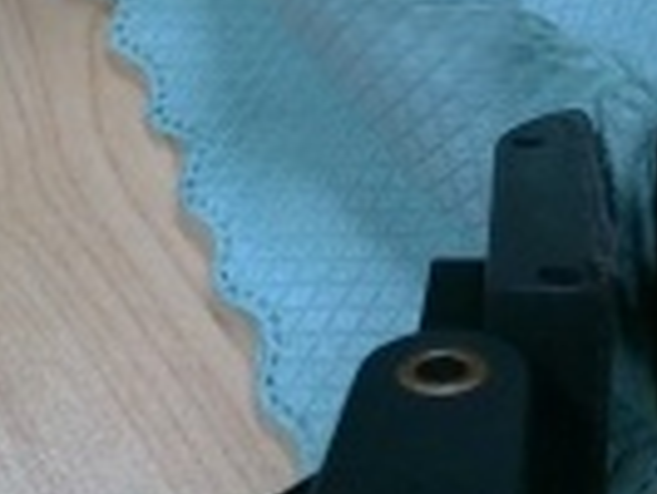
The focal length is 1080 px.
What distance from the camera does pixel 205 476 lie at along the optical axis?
4.69 inches

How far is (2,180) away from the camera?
14.5 centimetres

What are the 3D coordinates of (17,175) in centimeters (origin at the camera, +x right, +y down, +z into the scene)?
(-3.8, -0.9, 14.5)

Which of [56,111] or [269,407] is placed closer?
[269,407]

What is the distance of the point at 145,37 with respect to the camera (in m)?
0.148

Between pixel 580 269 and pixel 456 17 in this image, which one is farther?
pixel 456 17

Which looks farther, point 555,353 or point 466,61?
point 466,61

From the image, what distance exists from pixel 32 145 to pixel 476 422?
0.098 m

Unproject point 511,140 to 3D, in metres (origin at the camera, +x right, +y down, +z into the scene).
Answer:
(0.016, -0.009, 0.090)

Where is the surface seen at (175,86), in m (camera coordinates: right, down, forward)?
(-0.018, -0.020, 0.139)

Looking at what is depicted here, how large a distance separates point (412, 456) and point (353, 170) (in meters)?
0.060

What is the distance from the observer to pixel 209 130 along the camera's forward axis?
12.9 cm

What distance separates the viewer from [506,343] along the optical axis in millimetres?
70

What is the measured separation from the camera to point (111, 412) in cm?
12.6

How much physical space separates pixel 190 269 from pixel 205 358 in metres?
0.011

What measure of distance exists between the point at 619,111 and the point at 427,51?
0.021m

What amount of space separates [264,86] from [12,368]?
1.68 inches

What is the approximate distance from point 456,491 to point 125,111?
97 millimetres

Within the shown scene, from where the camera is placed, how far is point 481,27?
0.346ft

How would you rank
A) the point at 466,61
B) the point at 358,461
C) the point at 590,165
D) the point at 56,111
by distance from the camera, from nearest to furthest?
the point at 358,461 → the point at 590,165 → the point at 466,61 → the point at 56,111

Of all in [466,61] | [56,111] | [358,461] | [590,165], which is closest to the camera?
[358,461]

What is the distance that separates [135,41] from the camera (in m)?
0.148

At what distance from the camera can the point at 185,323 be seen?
128 mm
